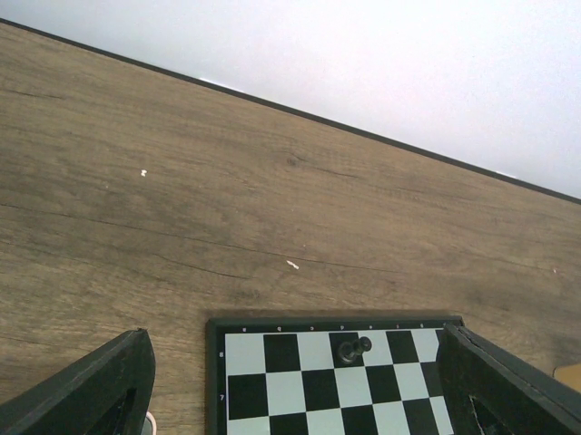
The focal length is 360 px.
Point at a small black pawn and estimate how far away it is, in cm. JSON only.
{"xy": [349, 351], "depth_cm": 32.5}
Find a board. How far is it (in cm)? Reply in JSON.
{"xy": [279, 381], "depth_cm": 29.2}
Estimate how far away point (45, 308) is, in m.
0.274
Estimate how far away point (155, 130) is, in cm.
40.3
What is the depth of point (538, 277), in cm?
51.0
